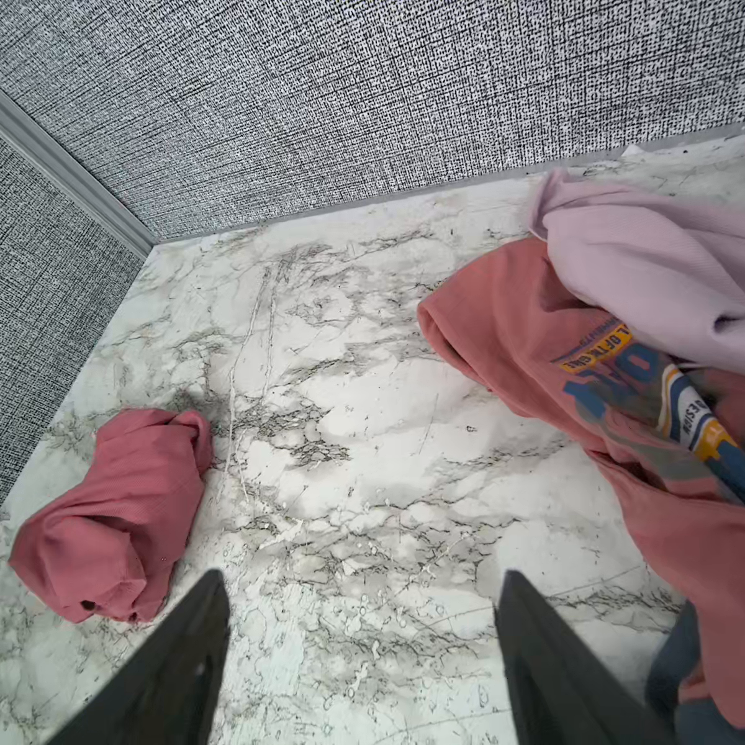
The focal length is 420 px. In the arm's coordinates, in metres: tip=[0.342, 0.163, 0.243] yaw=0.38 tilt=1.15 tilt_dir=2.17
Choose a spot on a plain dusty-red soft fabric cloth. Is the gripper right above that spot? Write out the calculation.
Plain dusty-red soft fabric cloth: at (99, 547)
Where the gripper would land: (520, 652)
Gap right in the image ≈ -0.318 m
Gap up in the image ≈ 0.075 m
Image right, in the arm's axes = (cos(yaw), sin(yaw)) = (cos(0.38), sin(0.38)) = (0.929, 0.371)
Image up, in the arm's axes = (-sin(yaw), cos(yaw)) = (-0.371, 0.929)
Move = gap right × image right + gap up × image up = -0.318 × (0.929, 0.371) + 0.075 × (-0.371, 0.929) = (-0.323, -0.048) m
Goal = tip + move = (0.342, 0.163) + (-0.323, -0.048) = (0.019, 0.115) m
Length of the move = √((-0.323)² + (-0.048)²) = 0.327 m
Lined up (within 0.02 m)? 0.327 ≥ 0.02, so no
